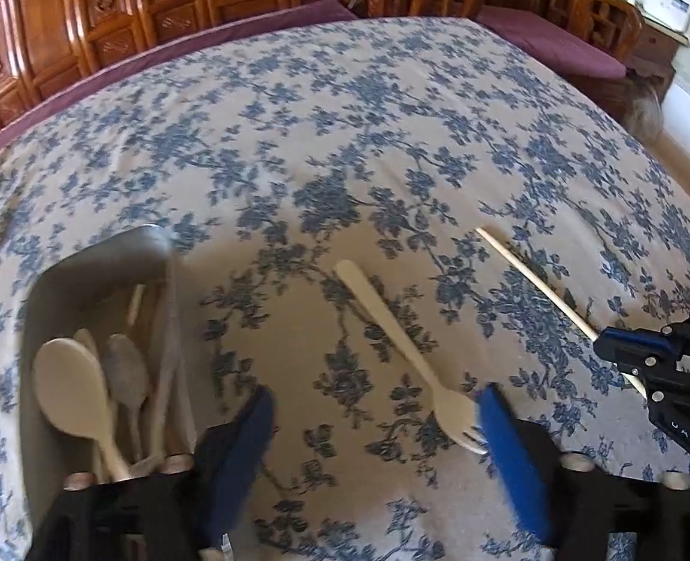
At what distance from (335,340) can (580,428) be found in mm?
164

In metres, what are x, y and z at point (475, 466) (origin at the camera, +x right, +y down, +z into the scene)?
(0.070, 0.102, 0.173)

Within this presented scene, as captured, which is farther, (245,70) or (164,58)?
(164,58)

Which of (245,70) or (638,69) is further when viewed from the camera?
(638,69)

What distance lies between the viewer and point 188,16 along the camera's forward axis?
888 mm

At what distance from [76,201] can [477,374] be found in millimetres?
411

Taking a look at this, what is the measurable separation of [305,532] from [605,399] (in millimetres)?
200

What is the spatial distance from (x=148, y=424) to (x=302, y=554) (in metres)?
0.12

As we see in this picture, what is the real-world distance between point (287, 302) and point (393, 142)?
188 mm

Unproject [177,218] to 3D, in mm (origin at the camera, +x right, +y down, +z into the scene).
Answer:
(-141, -53, 284)

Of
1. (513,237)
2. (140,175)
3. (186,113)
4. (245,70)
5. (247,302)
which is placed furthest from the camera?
(245,70)

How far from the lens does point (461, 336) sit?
21.7cm

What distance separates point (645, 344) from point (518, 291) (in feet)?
0.32

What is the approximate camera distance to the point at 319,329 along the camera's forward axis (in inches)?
8.82

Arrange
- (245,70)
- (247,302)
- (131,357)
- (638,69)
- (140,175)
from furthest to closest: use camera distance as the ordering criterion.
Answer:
(638,69), (245,70), (140,175), (247,302), (131,357)

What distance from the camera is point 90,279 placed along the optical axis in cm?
21.7

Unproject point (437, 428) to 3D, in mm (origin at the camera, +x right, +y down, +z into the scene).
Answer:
(50, 82, 187)

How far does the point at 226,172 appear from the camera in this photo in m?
0.31

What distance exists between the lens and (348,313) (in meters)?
0.23

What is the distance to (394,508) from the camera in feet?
0.54

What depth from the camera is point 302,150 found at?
1.064 feet

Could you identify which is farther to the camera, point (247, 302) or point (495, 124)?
point (495, 124)

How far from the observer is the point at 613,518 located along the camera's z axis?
0.154 ft
